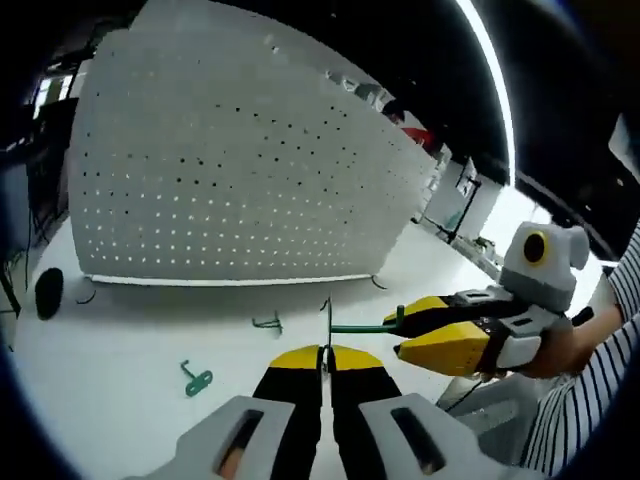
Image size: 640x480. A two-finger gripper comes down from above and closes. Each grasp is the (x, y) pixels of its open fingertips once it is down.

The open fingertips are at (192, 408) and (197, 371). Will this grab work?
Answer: No

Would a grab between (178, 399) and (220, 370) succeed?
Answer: Yes

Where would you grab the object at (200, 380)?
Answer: [[191, 375], [208, 393]]

